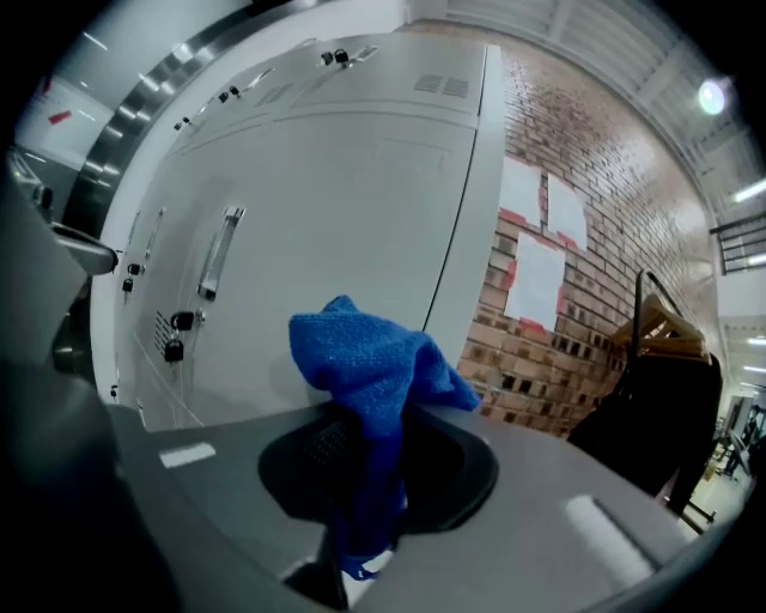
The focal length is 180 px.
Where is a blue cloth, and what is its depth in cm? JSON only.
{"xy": [374, 364], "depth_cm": 7.5}
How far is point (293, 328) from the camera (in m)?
0.081
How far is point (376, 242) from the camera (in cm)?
12.8
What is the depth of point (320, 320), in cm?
8.0
